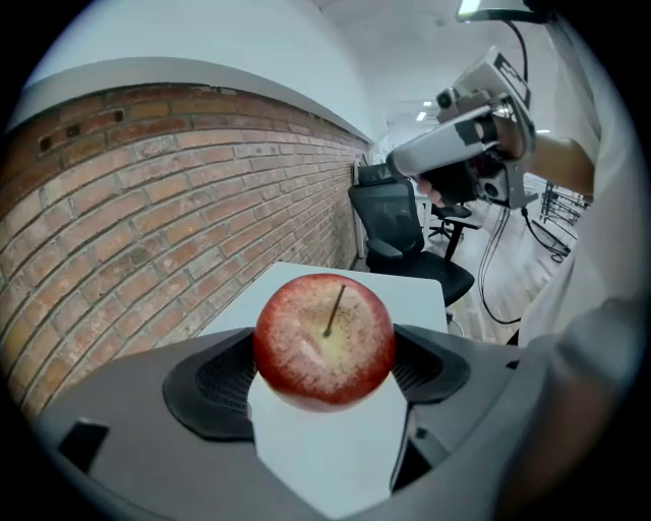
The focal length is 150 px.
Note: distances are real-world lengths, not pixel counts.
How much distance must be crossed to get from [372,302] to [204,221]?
0.49 meters

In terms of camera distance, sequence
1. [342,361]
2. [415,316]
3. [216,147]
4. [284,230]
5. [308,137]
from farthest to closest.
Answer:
[308,137]
[284,230]
[216,147]
[415,316]
[342,361]

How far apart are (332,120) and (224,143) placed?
88.9 centimetres

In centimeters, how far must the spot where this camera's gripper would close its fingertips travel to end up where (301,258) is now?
70.4

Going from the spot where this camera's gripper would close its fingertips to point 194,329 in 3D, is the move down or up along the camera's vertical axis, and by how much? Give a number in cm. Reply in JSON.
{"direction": "down", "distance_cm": 15.8}

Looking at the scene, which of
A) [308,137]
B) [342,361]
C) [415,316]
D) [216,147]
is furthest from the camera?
[308,137]

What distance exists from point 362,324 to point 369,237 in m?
0.96

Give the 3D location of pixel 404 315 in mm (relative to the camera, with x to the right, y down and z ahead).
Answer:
(182, 133, 306)

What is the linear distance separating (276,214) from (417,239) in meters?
0.94

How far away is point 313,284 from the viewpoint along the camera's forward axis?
0.239 feet

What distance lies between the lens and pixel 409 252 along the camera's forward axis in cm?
100.1

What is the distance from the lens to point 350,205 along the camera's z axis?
1459 mm

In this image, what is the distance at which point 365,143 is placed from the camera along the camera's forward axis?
2069 mm

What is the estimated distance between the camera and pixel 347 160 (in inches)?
53.07

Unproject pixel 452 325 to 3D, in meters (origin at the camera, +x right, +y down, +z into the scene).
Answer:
(0.950, 0.504, 0.871)

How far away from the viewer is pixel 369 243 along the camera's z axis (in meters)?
0.70

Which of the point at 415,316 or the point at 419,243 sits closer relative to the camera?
the point at 415,316

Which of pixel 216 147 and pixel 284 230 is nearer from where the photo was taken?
pixel 216 147

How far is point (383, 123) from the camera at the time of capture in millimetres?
2064

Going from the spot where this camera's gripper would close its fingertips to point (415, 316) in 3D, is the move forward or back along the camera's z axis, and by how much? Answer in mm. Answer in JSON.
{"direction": "forward", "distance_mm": 185}

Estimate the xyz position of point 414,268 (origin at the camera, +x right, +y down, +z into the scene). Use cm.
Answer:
(56.9, 7.1, 86.6)

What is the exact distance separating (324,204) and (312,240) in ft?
0.96

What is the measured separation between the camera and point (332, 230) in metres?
1.12

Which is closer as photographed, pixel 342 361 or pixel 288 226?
pixel 342 361

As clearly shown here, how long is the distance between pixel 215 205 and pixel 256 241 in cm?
19.8

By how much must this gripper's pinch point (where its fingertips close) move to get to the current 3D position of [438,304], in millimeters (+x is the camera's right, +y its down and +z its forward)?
(265, 60, 191)

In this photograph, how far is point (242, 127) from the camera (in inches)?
16.26
